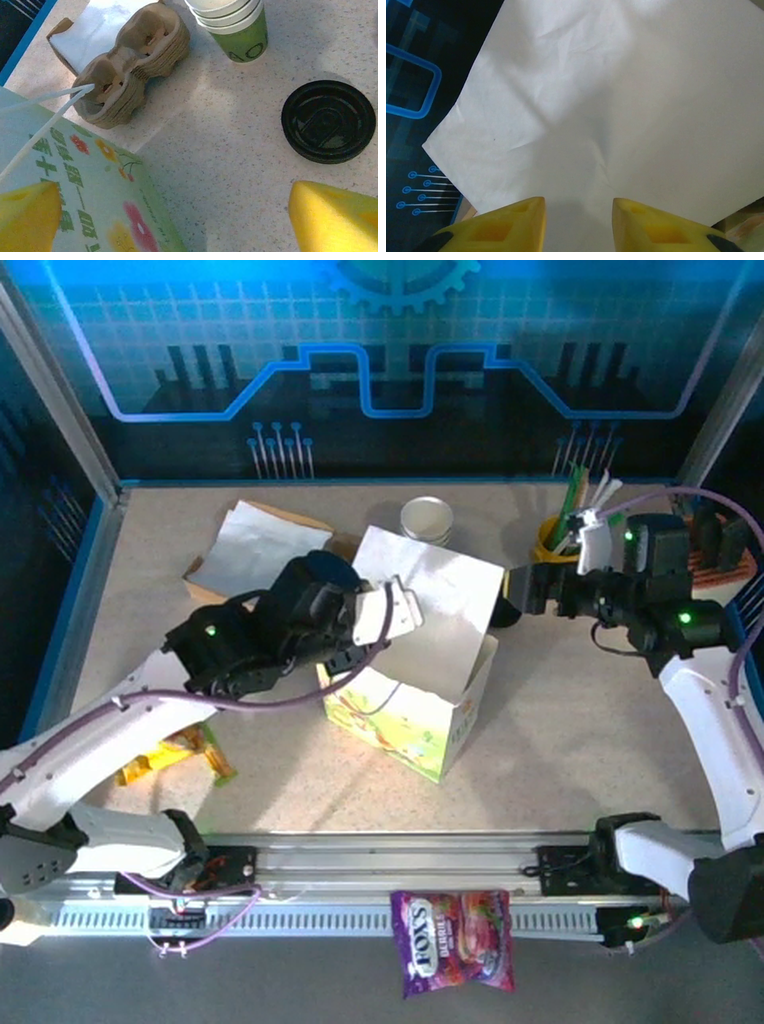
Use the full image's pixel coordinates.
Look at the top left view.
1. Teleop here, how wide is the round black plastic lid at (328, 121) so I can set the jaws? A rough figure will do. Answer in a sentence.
The true width of the round black plastic lid at (328, 121) is 90 millimetres.
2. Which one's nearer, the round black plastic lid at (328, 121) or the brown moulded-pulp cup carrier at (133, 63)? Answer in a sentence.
Looking at the round black plastic lid at (328, 121) and the brown moulded-pulp cup carrier at (133, 63), what sits nearer the lens is the round black plastic lid.
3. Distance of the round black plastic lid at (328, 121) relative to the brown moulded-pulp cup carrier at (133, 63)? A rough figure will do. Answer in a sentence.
The brown moulded-pulp cup carrier at (133, 63) and the round black plastic lid at (328, 121) sit about 269 millimetres from each other.
